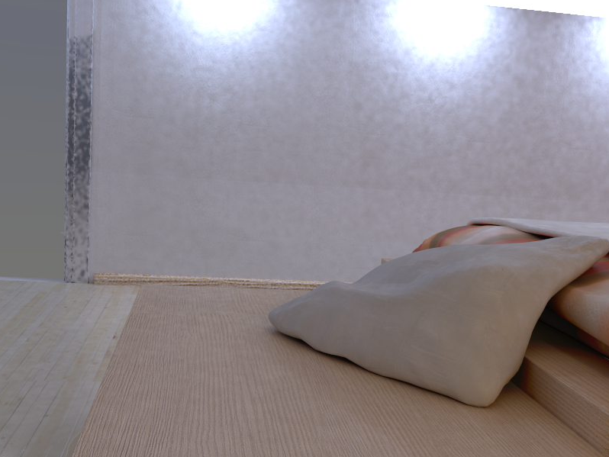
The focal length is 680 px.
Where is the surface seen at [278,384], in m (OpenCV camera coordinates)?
(-0.04, 0.23, 1.01)

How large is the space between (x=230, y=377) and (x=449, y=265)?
42 cm

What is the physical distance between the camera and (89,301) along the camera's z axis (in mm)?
2604

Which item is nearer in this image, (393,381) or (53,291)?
(393,381)

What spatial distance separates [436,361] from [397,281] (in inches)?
9.3

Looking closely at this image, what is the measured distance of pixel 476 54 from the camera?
9.94 feet

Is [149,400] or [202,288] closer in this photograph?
[149,400]

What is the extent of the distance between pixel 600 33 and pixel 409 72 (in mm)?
907

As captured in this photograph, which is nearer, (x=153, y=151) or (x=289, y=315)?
(x=289, y=315)

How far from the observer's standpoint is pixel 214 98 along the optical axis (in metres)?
2.89

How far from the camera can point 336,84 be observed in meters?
2.95

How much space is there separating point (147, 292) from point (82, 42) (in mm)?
1630

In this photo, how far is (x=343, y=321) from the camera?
1143 millimetres

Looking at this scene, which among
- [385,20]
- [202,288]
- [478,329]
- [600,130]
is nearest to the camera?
[478,329]

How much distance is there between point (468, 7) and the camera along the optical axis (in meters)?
3.00

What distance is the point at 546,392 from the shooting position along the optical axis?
3.23ft

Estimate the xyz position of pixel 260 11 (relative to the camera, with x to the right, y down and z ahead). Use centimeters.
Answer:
(-18, -91, 287)

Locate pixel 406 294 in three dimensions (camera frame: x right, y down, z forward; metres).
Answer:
(0.17, 0.11, 1.10)

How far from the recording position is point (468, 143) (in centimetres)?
308

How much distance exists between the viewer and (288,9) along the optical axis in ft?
9.46

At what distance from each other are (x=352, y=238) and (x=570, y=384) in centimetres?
213

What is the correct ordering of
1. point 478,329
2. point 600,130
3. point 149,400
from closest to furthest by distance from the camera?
point 149,400, point 478,329, point 600,130

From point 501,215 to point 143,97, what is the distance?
1.68 metres
